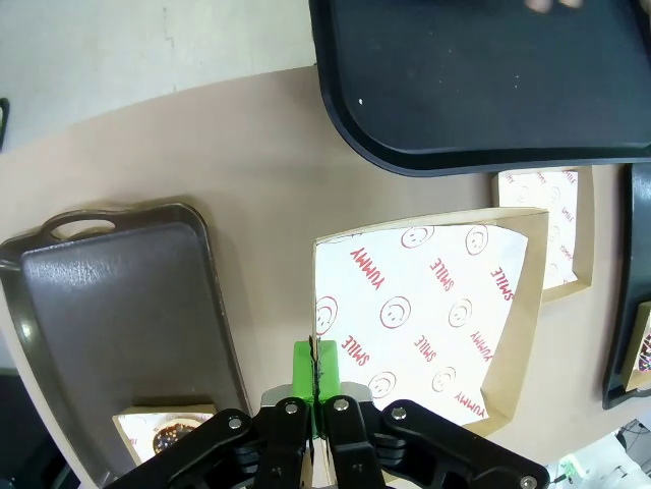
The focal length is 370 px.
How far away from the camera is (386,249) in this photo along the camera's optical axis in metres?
0.151

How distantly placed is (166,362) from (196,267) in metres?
0.118

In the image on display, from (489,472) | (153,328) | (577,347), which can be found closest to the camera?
(489,472)

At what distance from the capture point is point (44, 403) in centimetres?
38.2

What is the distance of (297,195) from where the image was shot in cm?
33.9

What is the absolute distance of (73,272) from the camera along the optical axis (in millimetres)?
339

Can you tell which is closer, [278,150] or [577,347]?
[278,150]

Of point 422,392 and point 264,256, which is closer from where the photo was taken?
point 422,392

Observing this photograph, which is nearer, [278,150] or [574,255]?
[278,150]

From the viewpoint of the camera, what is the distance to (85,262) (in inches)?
13.28

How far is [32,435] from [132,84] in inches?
48.76

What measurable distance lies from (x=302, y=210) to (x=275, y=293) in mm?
86

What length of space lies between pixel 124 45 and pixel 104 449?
1.174m

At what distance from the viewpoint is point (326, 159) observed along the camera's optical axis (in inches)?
13.09

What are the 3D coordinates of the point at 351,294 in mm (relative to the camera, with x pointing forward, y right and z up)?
(151, 11, -19)

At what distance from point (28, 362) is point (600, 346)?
0.759 metres

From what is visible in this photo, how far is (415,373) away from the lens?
0.555ft

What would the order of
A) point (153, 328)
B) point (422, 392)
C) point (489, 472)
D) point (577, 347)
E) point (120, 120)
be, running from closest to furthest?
point (489, 472)
point (422, 392)
point (120, 120)
point (153, 328)
point (577, 347)

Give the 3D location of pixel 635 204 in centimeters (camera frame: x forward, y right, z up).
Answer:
(34.8, 39.7, 5.7)

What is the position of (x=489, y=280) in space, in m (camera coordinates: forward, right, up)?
(0.166, 0.080, -0.015)

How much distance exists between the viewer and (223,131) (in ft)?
1.057

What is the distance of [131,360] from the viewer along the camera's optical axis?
36.4 centimetres

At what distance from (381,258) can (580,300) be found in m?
0.382
